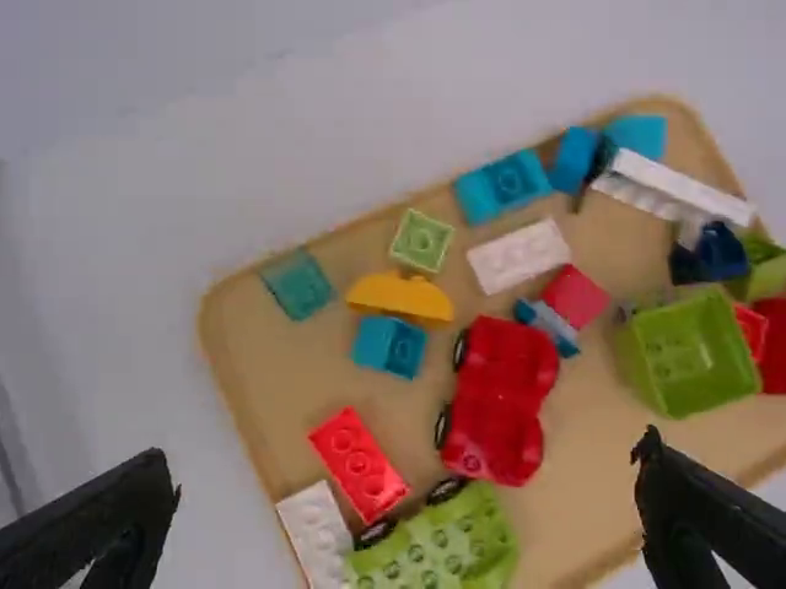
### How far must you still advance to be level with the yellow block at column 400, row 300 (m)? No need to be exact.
0.19

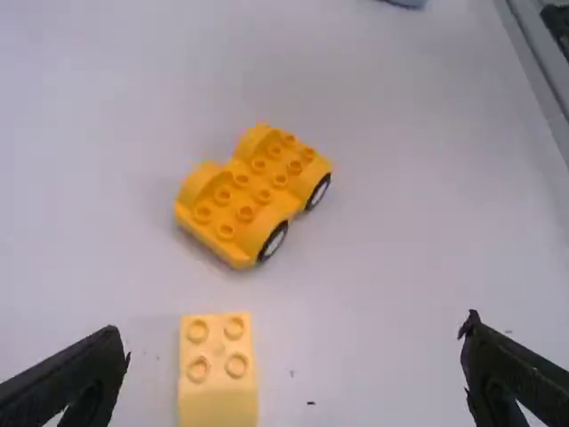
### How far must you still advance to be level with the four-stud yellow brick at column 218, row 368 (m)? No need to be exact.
0.03

